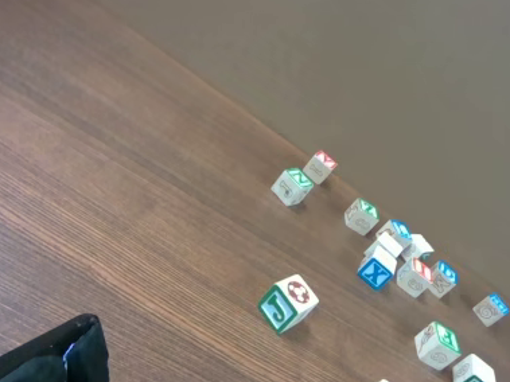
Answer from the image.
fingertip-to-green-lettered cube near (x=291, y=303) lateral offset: Left by 2.2 centimeters
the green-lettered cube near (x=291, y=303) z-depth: 33.1 centimeters
